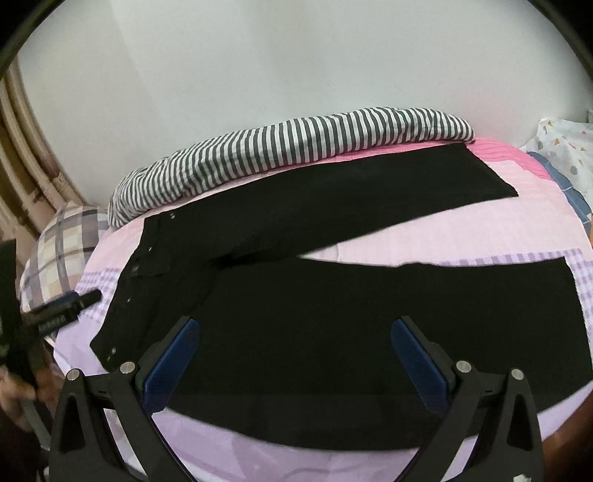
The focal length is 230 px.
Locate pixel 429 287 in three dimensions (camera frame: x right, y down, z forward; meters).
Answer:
(0.140, 0.037, 0.209)

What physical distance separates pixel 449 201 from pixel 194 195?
1.669 ft

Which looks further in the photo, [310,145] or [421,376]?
[310,145]

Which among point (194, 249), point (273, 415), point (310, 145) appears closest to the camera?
point (273, 415)

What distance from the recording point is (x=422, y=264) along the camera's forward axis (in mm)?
228

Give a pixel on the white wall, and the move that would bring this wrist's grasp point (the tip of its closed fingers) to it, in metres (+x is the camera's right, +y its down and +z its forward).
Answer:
[297, 56], offset (0.002, -0.481, 0.249)

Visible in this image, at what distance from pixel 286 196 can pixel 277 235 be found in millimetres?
92

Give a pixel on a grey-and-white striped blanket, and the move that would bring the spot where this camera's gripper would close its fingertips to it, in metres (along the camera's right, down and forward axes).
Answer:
(297,145), offset (0.002, -0.240, 0.273)

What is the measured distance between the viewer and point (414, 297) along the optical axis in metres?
0.208

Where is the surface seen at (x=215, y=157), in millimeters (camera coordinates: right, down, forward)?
(-161, -191, 414)

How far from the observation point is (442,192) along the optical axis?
0.296 metres

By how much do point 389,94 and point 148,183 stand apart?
61.5 cm

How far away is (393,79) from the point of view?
0.387 m

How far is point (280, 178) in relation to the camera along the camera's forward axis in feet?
1.344

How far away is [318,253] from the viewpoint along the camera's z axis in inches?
11.25

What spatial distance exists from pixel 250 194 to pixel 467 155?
1.463 feet

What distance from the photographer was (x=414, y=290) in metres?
0.212

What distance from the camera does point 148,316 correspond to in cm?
27.9

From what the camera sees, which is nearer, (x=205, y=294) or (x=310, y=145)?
(x=205, y=294)
